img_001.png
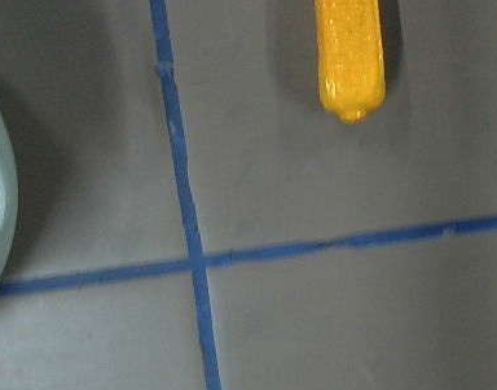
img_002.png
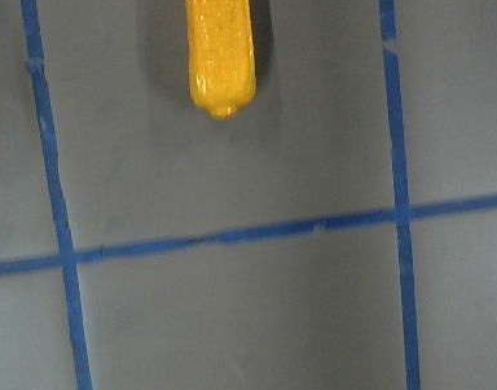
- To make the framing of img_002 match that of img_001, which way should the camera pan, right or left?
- Left
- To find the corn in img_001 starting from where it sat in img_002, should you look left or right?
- Right
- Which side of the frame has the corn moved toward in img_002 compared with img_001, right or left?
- Left
